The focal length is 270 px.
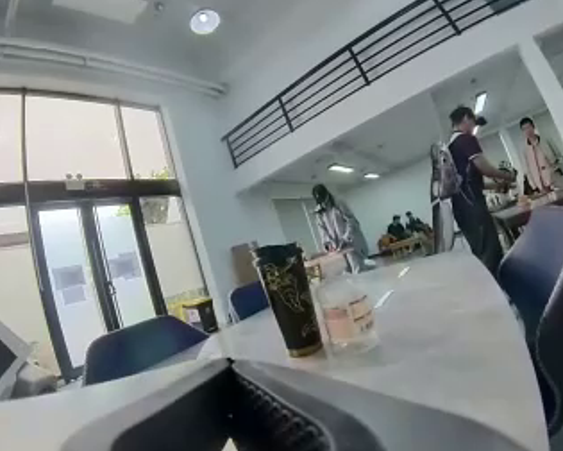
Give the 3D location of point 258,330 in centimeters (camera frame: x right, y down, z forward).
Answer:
(-5.5, 27.0, 66.6)

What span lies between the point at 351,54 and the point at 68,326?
5.541 meters

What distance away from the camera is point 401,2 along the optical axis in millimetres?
3251

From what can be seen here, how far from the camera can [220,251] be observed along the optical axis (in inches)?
185.27

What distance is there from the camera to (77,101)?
3.469 m

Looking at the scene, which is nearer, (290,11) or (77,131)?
(77,131)

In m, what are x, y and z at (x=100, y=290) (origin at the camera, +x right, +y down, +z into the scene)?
(-2.437, 0.899, 3.108)

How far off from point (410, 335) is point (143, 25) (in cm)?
571.8

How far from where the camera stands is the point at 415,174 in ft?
23.488

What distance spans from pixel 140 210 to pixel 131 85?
2343mm

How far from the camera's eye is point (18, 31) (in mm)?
2367

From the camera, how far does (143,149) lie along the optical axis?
427.8 cm

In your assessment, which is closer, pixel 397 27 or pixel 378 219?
pixel 397 27

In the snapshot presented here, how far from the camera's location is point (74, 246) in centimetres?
298.8

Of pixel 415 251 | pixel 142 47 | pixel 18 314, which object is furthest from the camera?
pixel 415 251

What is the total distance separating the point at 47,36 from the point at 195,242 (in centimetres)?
427.6

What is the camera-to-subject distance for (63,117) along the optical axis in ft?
10.577

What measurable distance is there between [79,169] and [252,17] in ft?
14.260

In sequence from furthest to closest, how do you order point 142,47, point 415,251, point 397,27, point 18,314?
point 415,251 → point 142,47 → point 397,27 → point 18,314

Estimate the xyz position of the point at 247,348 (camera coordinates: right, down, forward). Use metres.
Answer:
(-0.067, 0.261, 0.539)

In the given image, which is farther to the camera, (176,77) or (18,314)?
(176,77)

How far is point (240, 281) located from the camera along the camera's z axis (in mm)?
4727

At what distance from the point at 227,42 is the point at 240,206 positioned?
11.717 feet
